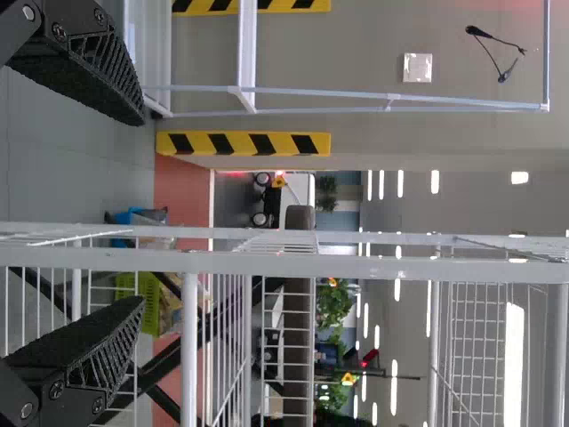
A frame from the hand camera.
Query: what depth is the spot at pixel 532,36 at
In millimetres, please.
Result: 1428 millimetres
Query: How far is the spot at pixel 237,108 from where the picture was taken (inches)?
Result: 61.9 inches
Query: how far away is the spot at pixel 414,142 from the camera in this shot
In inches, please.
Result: 58.1 inches
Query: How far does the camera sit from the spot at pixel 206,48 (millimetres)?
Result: 1593 millimetres
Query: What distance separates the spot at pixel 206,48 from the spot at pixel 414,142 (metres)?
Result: 1.022 metres
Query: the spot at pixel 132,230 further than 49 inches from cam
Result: no
